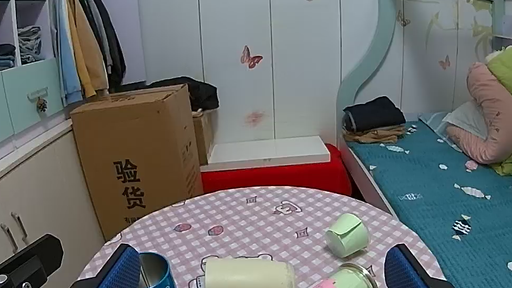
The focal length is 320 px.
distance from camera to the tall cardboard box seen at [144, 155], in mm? Approximately 1210 mm.
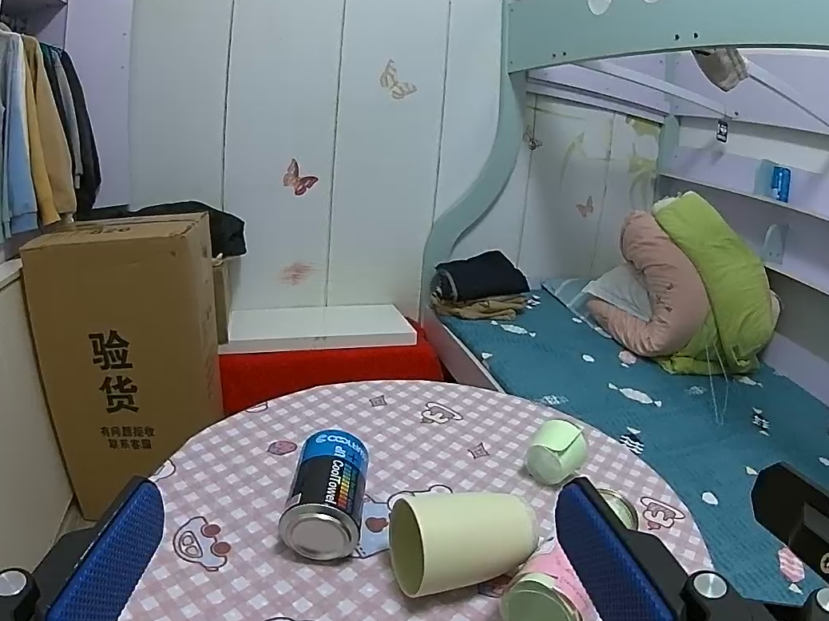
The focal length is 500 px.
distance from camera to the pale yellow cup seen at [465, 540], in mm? Approximately 331 mm.
